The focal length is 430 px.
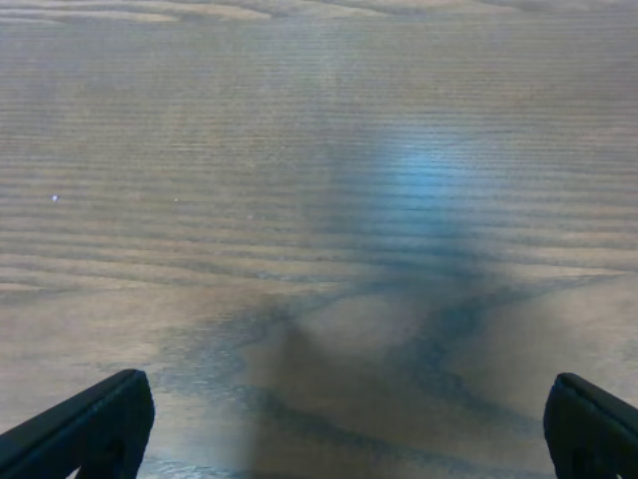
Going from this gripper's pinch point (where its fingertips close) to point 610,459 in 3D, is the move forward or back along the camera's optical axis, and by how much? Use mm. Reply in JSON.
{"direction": "back", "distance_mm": 25}

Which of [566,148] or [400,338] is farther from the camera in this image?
[566,148]

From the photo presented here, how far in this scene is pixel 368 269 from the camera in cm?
20.1

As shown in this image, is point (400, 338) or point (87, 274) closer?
point (400, 338)

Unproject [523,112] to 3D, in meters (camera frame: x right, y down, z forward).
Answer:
(0.113, -0.071, 0.233)

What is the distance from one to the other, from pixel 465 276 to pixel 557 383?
10.9cm

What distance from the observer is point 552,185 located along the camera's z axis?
0.212 metres

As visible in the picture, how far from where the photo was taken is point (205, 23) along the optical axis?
11.06 inches

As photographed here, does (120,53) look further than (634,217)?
Yes

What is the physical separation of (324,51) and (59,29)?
17.6 cm

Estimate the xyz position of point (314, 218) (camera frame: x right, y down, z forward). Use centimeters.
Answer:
(-0.2, -1.0, 21.5)

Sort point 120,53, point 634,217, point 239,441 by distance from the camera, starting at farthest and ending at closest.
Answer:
point 120,53, point 634,217, point 239,441

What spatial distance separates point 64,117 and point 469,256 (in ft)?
0.779

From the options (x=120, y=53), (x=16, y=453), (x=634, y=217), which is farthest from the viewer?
(x=120, y=53)

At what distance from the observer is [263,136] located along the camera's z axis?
0.783 ft

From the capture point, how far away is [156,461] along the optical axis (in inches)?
6.87

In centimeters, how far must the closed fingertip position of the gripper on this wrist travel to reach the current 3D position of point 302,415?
9.1

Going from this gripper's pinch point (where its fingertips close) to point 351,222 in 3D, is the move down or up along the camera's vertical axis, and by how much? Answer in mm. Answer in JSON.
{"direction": "up", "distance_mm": 42}

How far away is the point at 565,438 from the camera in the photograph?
8.4 centimetres

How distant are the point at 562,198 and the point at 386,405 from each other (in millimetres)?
134

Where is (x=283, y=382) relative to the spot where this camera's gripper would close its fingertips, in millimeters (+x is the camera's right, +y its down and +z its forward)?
(-20, 26, 88)

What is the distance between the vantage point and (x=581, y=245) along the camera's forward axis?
197 mm

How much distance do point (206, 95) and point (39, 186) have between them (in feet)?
0.334

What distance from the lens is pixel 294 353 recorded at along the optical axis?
18.8 cm

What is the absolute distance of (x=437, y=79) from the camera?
0.810ft

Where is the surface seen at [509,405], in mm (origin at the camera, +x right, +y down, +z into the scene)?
(78, 68, 171)

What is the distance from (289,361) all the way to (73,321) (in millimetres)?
101
